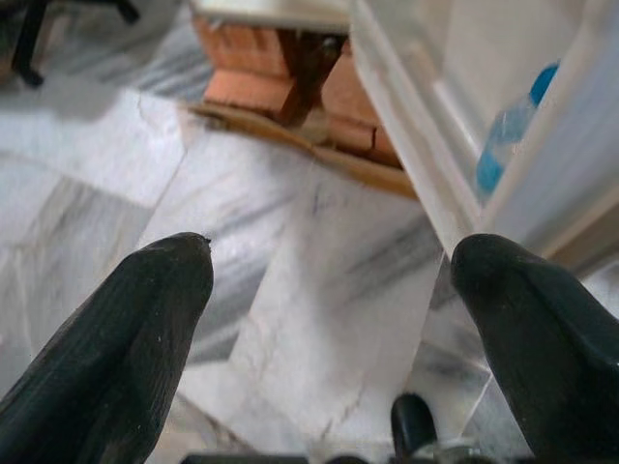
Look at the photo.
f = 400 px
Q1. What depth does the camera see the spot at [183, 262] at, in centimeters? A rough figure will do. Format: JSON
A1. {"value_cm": 8}

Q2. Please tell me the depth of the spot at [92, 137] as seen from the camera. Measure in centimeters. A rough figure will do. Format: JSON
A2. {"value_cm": 102}

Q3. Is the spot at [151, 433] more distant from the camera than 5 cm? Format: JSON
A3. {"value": true}

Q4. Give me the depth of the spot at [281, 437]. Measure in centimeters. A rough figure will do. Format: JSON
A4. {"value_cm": 68}

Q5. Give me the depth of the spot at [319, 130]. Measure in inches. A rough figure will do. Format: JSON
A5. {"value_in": 35}

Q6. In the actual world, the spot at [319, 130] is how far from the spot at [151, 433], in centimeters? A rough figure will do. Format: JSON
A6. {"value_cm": 85}

